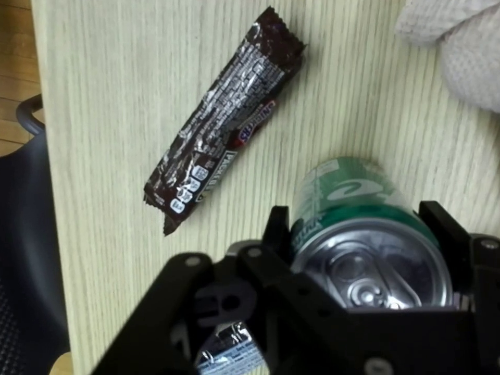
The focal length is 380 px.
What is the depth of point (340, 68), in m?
0.209
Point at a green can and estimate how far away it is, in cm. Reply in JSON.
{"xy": [364, 244], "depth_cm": 12.9}
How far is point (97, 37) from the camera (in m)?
0.219
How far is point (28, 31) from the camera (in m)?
0.967
